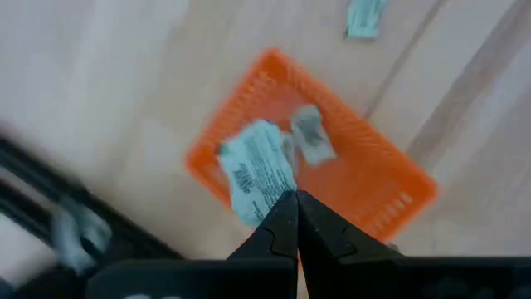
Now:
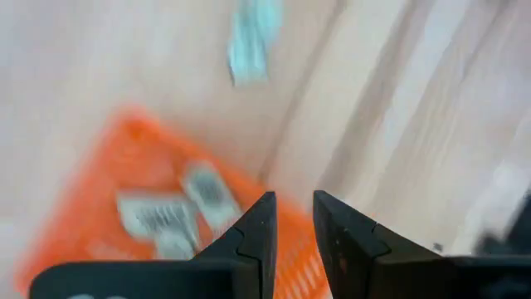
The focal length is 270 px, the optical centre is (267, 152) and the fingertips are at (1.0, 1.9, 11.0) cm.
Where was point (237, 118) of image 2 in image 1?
[346, 72]
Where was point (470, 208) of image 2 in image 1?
out of view
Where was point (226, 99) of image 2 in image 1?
[340, 54]
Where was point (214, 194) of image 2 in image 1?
[314, 135]
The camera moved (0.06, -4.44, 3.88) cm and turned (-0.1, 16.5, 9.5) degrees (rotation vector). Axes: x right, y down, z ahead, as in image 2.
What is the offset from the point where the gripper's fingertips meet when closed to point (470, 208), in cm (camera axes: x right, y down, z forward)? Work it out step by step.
Match in image 1: out of view, so can't triangulate
Depth by eye ≈ 23.0 cm
Right of the camera ≈ 17.6 cm
Down from the camera ≈ 4.8 cm
Offset = (right, down, depth) - fingertips = (17.6, 4.8, 23.0) - (1.0, 1.9, 11.0) = (16.6, 2.9, 12.0) cm
Is that point where the fingertips would close? no
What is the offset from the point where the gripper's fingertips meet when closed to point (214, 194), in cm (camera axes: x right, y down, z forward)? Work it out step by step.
Match in image 1: (314, 135)
Lens distortion: small
Without the rotation = (314, 135) rotated by (0.1, -16.5, -9.5) degrees = (233, 134)
Parallax in y = 134 - 194 = -60 px
Pixels from centre = 134 - 152 = -18 px
Depth = (focal length · move down - pixels from centre · move ahead) / parallax = (270 · (-4.44) - (-18) · 3.88) / (-60) = (-1198.8 - (-69.84)) / (-60) = -1128.96 / (-60) = 18.8 cm
Right of the camera = (x - centre x) · depth / focal length = (214 - 267) · 18.8 / 270 = -3.7 cm
Down from the camera = (y - centre y) · depth / focal length = (194 - 152) · 18.8 / 270 = 2.9 cm
Offset = (right, down, depth) - fingertips = (-3.7, 2.9, 18.8) - (1.0, 1.9, 11.0) = (-4.7, 1.0, 7.8) cm
Is that point where the fingertips would close? no
